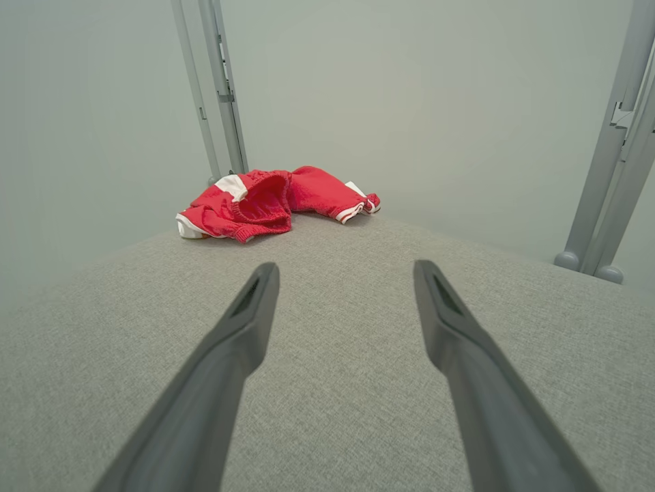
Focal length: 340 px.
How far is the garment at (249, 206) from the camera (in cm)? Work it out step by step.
Actual size ≈ 26.0 cm
Edges: (177, 220), (355, 186)
Size in the image = √((355 - 177)² + (220 - 186)²) = 181 px
Distance from the camera = focal length · actual size / size in the image = 340 · 26.0 / 181 = 48.8 cm
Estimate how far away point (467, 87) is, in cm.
62.6
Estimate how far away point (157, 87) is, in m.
0.92
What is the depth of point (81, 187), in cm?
85.2
